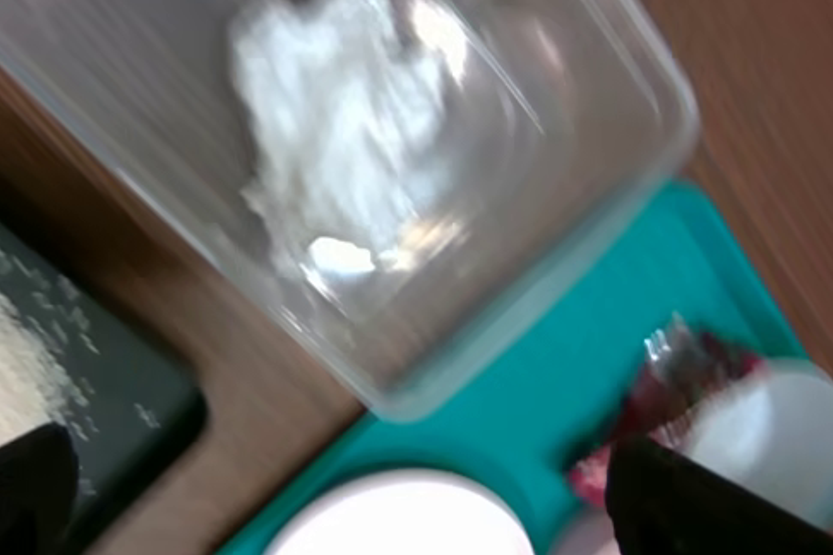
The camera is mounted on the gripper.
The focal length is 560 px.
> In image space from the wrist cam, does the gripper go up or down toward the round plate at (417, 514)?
down
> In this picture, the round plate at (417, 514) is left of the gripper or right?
right
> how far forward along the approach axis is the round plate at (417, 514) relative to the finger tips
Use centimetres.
17.1 centimeters
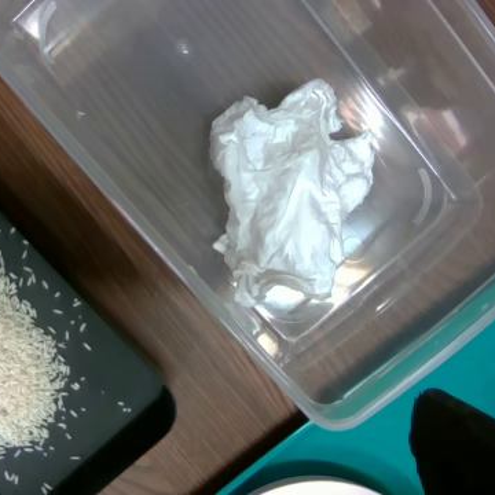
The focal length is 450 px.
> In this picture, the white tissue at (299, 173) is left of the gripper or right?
right
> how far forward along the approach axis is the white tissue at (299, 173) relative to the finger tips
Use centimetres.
18.2 centimeters
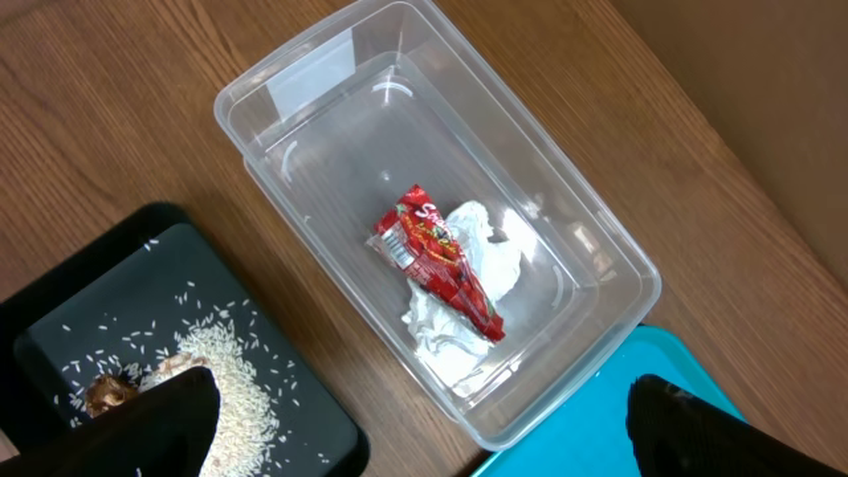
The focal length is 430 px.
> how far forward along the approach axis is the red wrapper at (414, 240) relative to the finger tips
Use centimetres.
23.2 centimeters
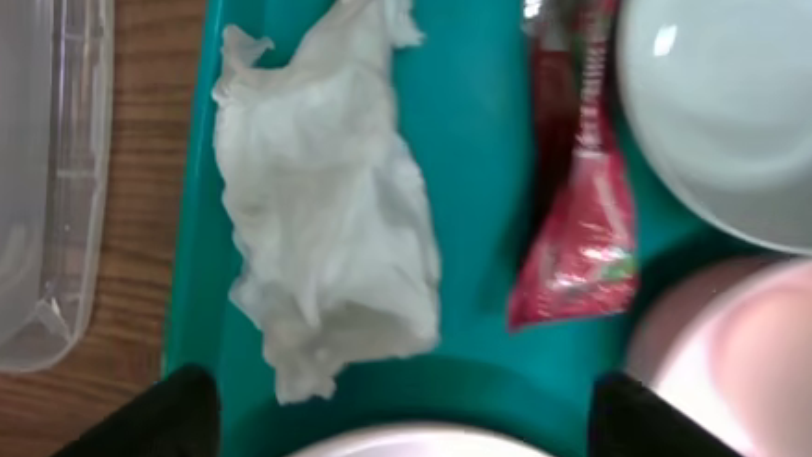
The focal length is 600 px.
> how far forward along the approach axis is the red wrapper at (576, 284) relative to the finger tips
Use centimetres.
9.3 centimeters
